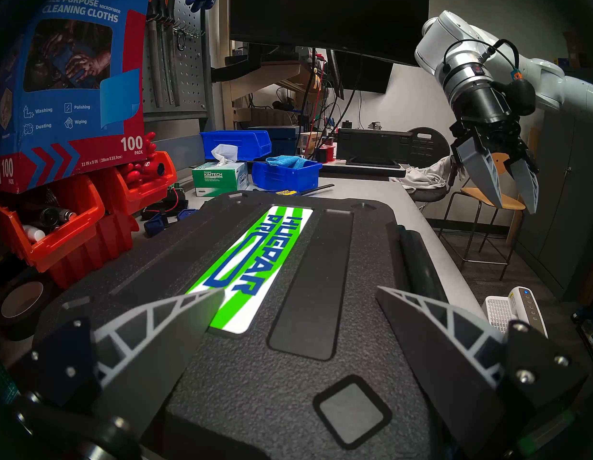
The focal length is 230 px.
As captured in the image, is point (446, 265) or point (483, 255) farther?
point (483, 255)

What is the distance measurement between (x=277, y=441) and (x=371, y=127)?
7.283 feet

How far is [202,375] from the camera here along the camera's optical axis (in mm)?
79

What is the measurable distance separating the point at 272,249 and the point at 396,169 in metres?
0.892

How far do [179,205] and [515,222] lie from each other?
2909mm

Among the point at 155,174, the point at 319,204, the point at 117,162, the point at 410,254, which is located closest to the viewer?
the point at 410,254

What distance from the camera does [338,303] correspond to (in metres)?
0.114

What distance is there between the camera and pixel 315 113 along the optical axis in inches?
61.76

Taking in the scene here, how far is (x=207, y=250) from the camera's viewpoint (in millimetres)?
156

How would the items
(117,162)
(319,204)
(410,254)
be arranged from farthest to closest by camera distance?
(117,162) → (319,204) → (410,254)

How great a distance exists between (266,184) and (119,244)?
39.8 centimetres

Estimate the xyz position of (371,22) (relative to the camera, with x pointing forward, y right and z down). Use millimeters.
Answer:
(536, 201, -558)

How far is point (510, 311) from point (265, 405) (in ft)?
4.136

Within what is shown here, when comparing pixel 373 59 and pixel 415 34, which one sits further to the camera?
pixel 373 59

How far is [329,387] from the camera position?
7.6cm

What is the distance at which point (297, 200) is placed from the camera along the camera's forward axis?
0.243 m

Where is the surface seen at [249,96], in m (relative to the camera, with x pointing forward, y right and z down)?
(1.149, -0.243, -0.688)

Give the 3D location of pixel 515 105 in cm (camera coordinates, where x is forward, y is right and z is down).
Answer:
(21.8, 26.1, -14.9)

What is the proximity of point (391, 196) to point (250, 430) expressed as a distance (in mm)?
651

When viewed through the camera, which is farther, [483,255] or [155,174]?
[483,255]

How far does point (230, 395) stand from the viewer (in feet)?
0.240

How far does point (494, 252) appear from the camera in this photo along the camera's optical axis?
1.949 m

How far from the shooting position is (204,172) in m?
0.595
